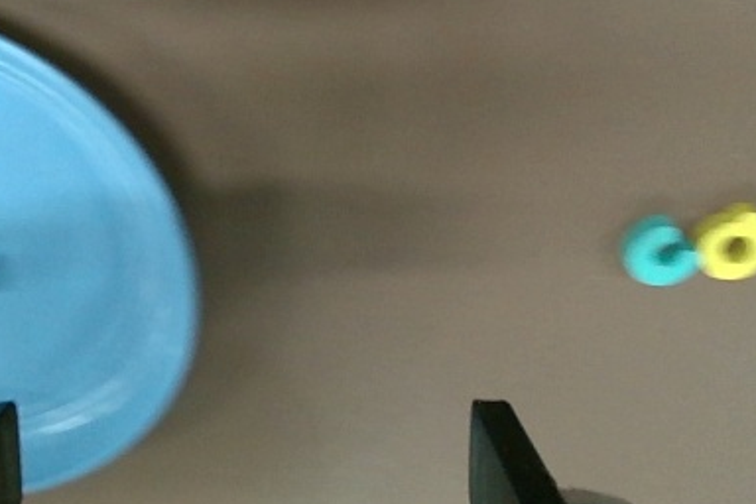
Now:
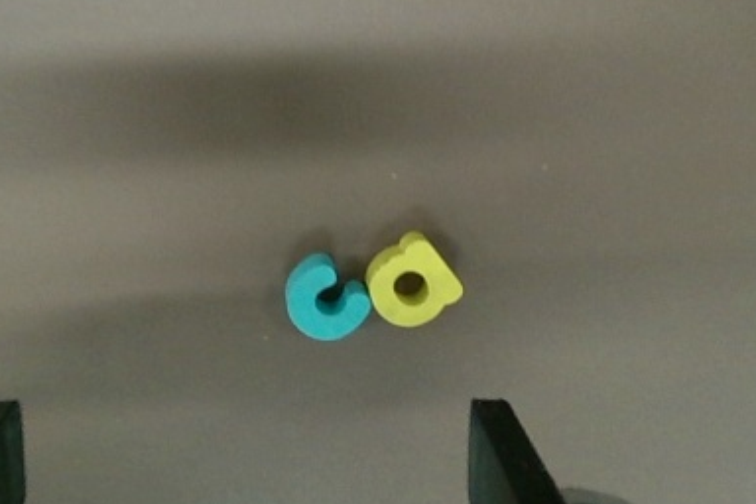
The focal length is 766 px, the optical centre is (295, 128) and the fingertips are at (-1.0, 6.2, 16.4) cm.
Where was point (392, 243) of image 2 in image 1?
[723, 210]
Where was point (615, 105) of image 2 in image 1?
out of view
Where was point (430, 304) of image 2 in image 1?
[754, 262]
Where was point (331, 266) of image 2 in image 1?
[671, 228]
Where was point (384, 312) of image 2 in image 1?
[712, 267]
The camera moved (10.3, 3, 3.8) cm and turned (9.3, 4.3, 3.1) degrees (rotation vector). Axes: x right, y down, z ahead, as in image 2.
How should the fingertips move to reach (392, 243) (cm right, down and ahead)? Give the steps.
Same point in image 1: (723, 210)
Lens distortion: small
Corrected for the turn = (723, 210) rotated by (-9.3, -4.3, -3.1) degrees = (668, 311)
Parallax in x = 668 − 392 = 276 px
Pixels from centre = 668 − 295 = 373 px
Depth = (focal length × move right − pixels from centre × move ahead) ÷ parallax = (766 × 10.3 − 373 × 3.8) ÷ 276 = (7889.8 − 1417.4) ÷ 276 = 6472.4 ÷ 276 = 23.5 cm
Right of the camera = (x − centre x) × depth ÷ focal length = (392 − 295) × 23.5 ÷ 766 = 3.0 cm
Down from the camera = (y − centre y) × depth ÷ focal length = (243 − 128) × 23.5 ÷ 766 = 3.5 cm
From the fingertips = (right, down, depth) − fingertips = (3.0, 3.5, 23.5) − (-1.0, 6.2, 16.4) = (4.0, -2.7, 7.1) cm
Is that point where the fingertips would close? no
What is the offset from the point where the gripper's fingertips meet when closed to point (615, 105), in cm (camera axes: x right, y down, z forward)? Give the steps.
Same point in image 1: out of view, so can't triangulate
Depth by eye ≈ 22.5 cm
Right of the camera = (x − centre x) × depth ÷ focal length = (615 − 295) × 22.5 ÷ 766 = 9.4 cm
Down from the camera = (y − centre y) × depth ÷ focal length = (105 − 128) × 22.5 ÷ 766 = -0.7 cm
From the fingertips = (right, down, depth) − fingertips = (9.4, -0.7, 22.5) − (-1.0, 6.2, 16.4) = (10.4, -6.9, 6.1) cm
Is that point where the fingertips would close? no
